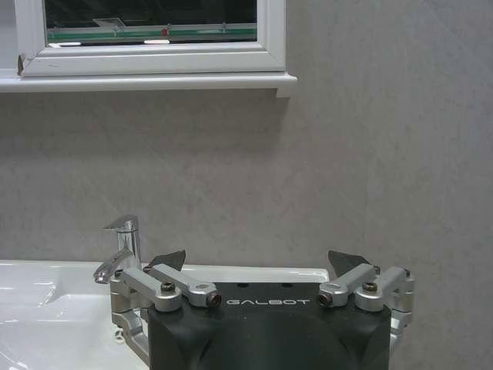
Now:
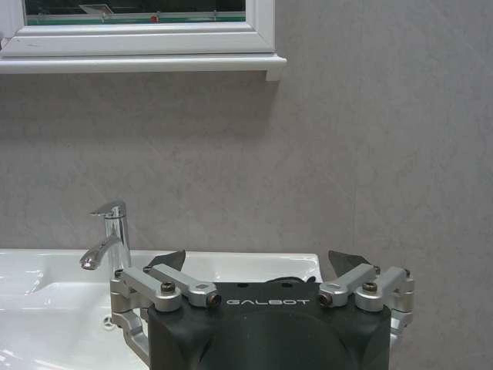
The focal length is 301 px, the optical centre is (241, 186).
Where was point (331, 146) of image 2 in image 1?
[341, 160]
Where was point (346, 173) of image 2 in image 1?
[356, 188]
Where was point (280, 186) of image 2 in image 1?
[290, 201]
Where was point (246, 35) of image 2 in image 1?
[256, 55]
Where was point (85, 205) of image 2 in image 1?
[97, 218]
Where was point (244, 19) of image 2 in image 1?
[255, 38]
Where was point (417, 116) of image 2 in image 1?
[428, 130]
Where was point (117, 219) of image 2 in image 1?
[129, 233]
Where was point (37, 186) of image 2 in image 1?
[52, 199]
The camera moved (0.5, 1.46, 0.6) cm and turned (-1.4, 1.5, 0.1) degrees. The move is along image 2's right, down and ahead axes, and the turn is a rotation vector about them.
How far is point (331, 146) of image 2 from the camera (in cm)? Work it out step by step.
In image 1: (341, 160)
Lens distortion: small
Corrected for the turn = (341, 160) rotated by (1.4, -1.5, -0.1) degrees = (333, 153)
Parallax in y = 153 − 146 = 7 px, too small to triangulate
Depth ≈ 62.7 cm
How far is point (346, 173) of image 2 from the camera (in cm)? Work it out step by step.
In image 1: (356, 188)
Lens distortion: small
Corrected for the turn = (356, 188) rotated by (1.4, -1.5, -0.1) degrees = (347, 180)
Parallax in y = 180 − 173 = 7 px, too small to triangulate
Depth ≈ 63.4 cm
